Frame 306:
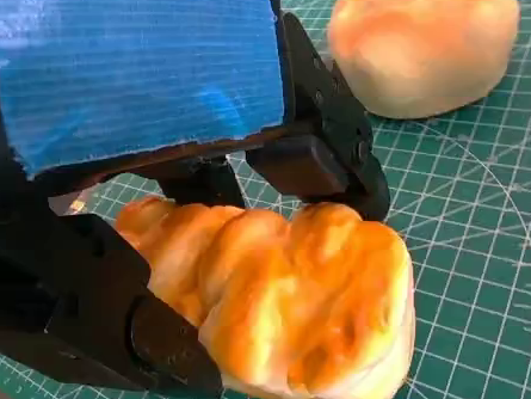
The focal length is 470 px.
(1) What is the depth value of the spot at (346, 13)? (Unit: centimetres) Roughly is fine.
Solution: 19 centimeters
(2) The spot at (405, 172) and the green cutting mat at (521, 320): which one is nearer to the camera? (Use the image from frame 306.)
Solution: the green cutting mat at (521, 320)
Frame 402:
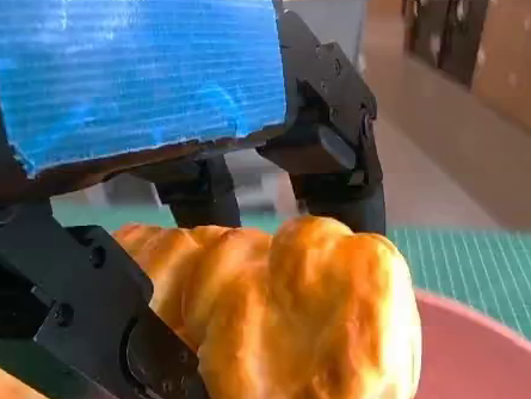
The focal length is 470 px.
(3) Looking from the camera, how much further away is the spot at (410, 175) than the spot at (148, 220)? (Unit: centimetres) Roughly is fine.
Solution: 137 centimeters
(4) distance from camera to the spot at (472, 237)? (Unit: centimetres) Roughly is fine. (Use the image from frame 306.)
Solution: 16 centimeters
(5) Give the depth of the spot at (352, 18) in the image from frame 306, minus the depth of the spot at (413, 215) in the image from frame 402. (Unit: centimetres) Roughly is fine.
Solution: -140 centimeters
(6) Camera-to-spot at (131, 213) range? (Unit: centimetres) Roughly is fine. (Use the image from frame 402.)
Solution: 45 centimeters
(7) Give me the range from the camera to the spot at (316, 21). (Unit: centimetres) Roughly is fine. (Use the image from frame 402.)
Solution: 88 centimeters
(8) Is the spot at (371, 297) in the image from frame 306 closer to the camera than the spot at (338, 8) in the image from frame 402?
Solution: yes
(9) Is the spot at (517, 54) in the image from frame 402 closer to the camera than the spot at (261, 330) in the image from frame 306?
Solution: no
